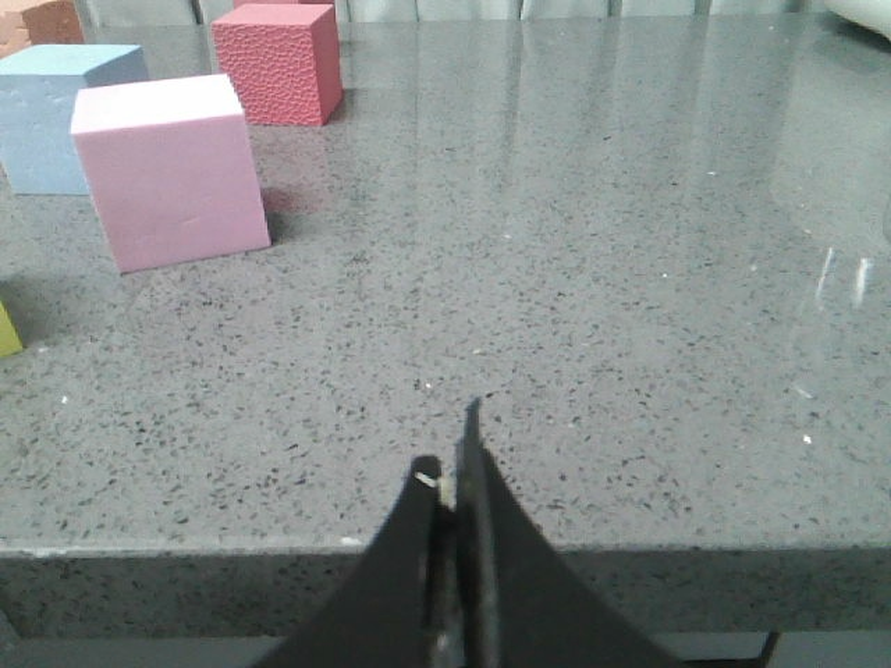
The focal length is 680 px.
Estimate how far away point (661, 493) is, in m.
0.184
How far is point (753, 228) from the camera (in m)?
0.308
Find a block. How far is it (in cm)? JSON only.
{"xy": [162, 145], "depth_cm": 26.5}
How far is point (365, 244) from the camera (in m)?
0.305
